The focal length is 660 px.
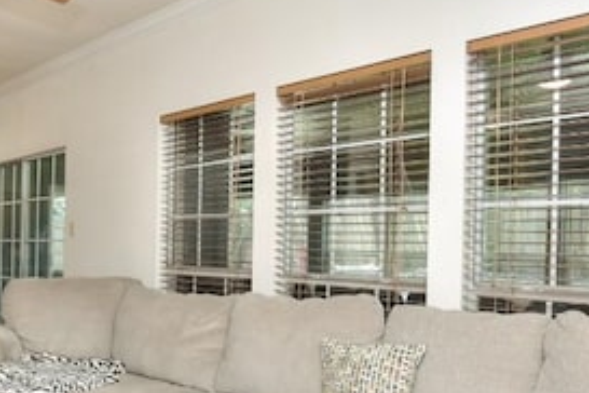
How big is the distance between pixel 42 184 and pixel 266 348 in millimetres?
3455

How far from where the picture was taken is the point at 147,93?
14.5 feet

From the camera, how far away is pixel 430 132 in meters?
3.07

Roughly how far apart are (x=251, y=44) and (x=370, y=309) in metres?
1.71

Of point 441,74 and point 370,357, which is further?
point 441,74

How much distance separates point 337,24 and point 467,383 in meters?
1.83

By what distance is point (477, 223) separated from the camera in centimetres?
298

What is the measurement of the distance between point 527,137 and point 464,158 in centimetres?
23

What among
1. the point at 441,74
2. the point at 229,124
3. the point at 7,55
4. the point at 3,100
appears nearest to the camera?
the point at 441,74

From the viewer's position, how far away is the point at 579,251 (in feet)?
9.04

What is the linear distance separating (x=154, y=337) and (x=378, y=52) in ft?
5.94

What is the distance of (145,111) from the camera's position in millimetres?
4416

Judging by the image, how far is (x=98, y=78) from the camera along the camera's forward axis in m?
4.83

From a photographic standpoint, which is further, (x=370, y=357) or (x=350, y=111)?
(x=350, y=111)

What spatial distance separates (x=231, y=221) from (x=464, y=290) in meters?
1.44

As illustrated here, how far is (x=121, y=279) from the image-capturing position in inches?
160

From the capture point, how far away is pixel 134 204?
14.6 feet

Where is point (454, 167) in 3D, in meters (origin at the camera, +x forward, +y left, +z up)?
(2.98, -0.63, 0.11)

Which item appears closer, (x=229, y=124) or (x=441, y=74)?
(x=441, y=74)

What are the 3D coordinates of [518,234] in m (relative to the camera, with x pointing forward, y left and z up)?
(2.89, -0.86, -0.16)

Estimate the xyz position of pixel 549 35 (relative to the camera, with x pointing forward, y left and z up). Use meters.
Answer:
(2.82, -0.91, 0.59)

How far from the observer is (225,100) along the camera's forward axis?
12.8 ft

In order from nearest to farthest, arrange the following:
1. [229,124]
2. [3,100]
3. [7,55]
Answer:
[229,124], [7,55], [3,100]
